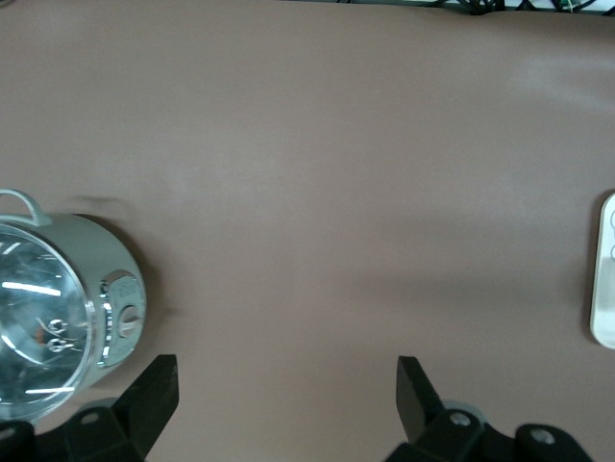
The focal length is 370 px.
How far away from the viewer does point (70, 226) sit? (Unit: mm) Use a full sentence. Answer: Along the camera's viewing axis, point (70, 226) is 471 millimeters out.
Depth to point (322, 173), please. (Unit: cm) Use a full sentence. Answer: Point (322, 173) is at a depth of 52.5 centimeters.
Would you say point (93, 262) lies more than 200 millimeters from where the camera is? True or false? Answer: true
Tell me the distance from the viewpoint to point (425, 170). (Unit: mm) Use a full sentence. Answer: The camera is separated from point (425, 170) by 518 millimeters.
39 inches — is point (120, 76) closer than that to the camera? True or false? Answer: true
